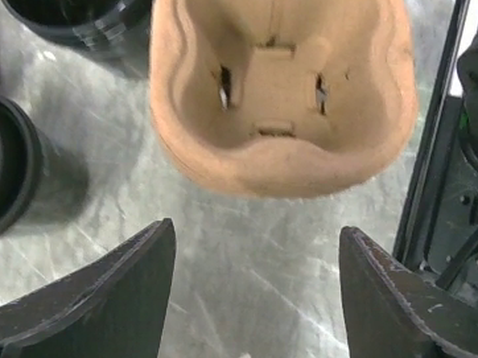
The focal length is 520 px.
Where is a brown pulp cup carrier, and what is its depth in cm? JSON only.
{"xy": [284, 97], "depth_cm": 24.3}
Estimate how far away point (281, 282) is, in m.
0.34
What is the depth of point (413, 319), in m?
0.08
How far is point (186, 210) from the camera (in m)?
0.36
